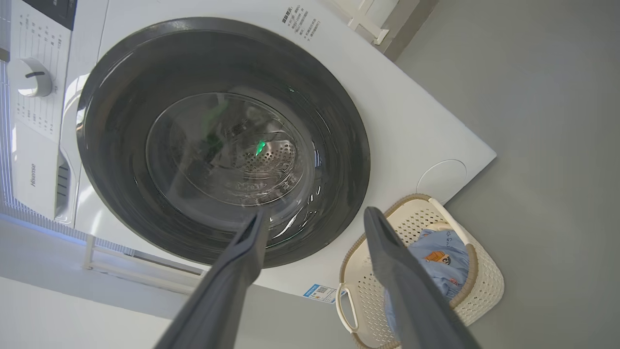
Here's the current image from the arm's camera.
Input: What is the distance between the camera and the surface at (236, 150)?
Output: 18 inches
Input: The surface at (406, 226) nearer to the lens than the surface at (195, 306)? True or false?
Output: false
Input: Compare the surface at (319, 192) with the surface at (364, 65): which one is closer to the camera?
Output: the surface at (364, 65)
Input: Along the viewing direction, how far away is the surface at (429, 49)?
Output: 34 inches
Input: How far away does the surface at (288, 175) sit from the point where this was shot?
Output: 19 inches
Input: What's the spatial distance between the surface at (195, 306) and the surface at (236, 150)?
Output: 16 inches
